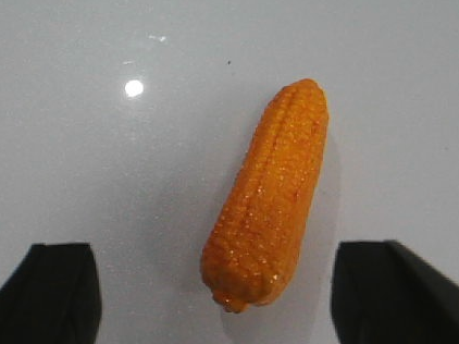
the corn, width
1.6 in
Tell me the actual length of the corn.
5.2 in
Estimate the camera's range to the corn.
10.1 in
